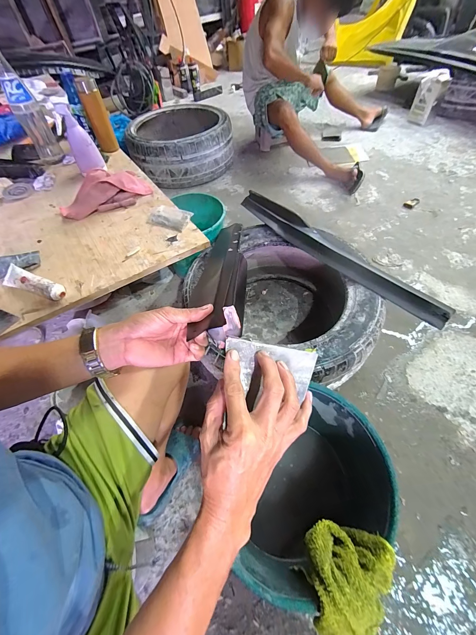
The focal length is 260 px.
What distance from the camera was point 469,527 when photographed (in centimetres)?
60.7

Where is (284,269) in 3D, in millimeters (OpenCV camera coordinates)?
(195, -203, 1101)

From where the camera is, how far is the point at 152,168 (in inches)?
58.02

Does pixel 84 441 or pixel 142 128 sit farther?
pixel 142 128

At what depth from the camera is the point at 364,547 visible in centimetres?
38.1

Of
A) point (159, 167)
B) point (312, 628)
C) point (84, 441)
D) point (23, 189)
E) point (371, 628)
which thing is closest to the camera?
point (371, 628)

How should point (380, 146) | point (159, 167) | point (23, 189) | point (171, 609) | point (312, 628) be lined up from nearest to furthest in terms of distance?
point (171, 609) < point (312, 628) < point (23, 189) < point (159, 167) < point (380, 146)

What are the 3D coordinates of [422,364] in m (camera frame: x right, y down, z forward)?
(0.590, 0.152, 0.835)

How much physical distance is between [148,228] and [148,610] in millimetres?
721

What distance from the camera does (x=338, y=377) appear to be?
667 millimetres

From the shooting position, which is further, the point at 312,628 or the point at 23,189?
the point at 23,189

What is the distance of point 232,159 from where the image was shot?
1.641 m

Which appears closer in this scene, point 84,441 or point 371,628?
point 371,628

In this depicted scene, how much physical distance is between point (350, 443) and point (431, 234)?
3.509 feet

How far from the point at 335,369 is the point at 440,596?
1.653 ft

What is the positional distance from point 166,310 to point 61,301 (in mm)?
393

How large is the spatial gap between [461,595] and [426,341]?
2.037 ft

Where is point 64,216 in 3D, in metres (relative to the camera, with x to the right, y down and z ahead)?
(-0.496, -0.290, 0.749)

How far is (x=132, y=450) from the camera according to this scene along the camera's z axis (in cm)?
47.5

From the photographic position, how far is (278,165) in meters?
1.624

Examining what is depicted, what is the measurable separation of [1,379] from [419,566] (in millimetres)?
863

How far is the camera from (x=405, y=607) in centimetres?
55.2

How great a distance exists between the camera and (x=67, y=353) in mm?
316
